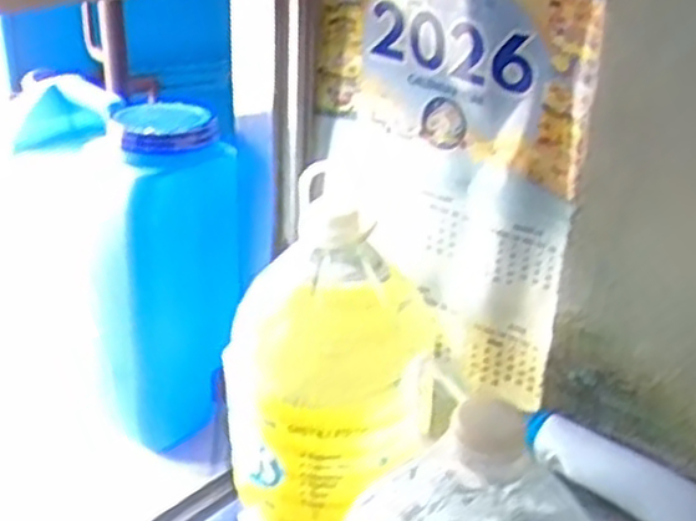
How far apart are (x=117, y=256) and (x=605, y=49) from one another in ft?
2.111

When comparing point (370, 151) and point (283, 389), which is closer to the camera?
point (283, 389)

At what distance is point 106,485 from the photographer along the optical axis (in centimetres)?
122.8

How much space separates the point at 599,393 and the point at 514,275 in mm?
141

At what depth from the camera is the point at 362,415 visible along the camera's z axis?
863mm

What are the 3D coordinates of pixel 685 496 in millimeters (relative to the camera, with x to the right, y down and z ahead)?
(259, 182, 698)

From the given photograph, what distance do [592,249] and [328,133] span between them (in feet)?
1.168

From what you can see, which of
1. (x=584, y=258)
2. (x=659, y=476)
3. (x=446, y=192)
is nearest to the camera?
(x=659, y=476)

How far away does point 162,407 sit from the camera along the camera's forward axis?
1146mm

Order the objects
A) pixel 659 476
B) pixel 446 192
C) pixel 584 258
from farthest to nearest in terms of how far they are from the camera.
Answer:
pixel 446 192 > pixel 584 258 > pixel 659 476

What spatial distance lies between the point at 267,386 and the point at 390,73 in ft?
1.097

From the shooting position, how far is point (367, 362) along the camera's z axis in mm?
852

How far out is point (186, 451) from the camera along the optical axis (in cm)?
122.2

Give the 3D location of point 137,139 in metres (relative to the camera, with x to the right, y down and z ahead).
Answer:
(-0.234, -0.135, 1.052)

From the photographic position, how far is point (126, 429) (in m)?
1.205

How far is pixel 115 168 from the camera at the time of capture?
1094mm

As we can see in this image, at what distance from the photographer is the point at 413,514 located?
1.895 ft

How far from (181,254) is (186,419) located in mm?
213

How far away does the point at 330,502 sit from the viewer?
2.941ft

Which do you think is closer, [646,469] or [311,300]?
[646,469]

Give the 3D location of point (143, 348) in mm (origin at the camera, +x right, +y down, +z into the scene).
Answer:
(-243, 106, 1127)

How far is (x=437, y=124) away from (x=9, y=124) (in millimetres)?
603

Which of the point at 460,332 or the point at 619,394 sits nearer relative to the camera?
the point at 619,394
